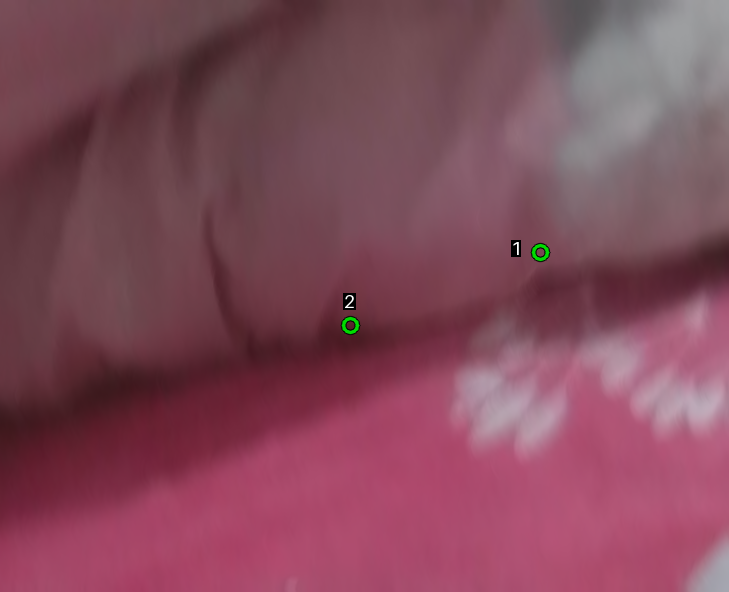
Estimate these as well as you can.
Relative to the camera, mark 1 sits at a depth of 22 cm.
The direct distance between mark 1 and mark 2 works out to 6 cm.
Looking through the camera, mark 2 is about 23 cm away.
